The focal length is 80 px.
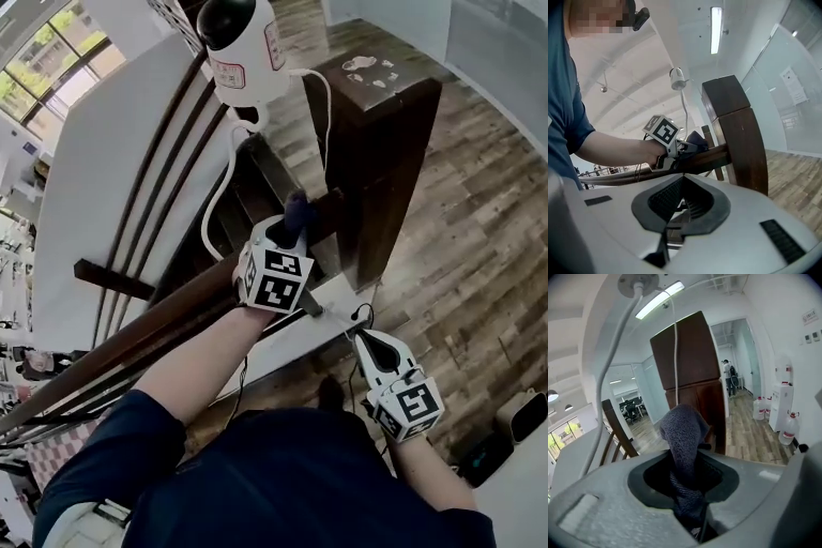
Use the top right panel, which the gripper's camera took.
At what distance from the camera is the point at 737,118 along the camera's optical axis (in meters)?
0.245

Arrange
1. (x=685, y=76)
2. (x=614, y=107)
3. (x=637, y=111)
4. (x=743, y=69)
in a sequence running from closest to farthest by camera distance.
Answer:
(x=685, y=76) < (x=743, y=69) < (x=614, y=107) < (x=637, y=111)

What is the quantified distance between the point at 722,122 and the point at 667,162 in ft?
0.752

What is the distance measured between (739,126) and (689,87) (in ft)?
5.561

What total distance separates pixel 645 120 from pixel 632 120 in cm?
90.9

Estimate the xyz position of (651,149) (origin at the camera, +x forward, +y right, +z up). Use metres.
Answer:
(0.246, -0.108, -0.042)

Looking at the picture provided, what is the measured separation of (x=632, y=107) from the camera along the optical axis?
12.214ft

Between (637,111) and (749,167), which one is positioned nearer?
(749,167)

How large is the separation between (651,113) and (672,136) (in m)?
5.305

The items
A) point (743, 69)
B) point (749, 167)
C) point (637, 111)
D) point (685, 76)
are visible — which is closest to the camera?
point (749, 167)

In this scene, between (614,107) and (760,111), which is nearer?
(760,111)

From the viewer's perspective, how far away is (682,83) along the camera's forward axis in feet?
1.104

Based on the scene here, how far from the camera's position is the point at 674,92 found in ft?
12.845

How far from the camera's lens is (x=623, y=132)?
5267mm

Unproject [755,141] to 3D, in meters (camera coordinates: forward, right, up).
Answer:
(0.236, 0.253, -0.015)

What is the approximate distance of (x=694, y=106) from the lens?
273.1 cm

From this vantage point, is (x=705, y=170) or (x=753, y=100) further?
(x=753, y=100)

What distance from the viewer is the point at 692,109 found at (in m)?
2.984

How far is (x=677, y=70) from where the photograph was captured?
0.320 m

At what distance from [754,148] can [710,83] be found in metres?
0.287

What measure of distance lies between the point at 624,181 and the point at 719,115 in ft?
1.887

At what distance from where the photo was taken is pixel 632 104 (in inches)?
139.30

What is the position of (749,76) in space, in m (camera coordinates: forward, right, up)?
(1.602, 1.865, 1.731)
